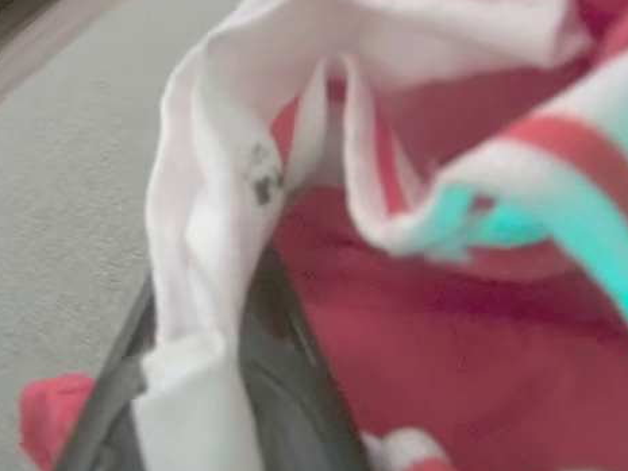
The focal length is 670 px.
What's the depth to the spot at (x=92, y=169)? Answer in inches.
Somewhere near 11.9 inches.

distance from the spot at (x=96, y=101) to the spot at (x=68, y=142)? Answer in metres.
Around 0.036 metres, point to point.

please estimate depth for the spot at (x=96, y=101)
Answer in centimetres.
About 36.0 centimetres from the camera.

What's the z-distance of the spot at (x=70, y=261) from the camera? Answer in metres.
Depth: 0.255 metres.

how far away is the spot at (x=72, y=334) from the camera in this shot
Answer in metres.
Depth: 0.226 metres.

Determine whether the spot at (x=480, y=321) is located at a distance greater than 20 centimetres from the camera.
no

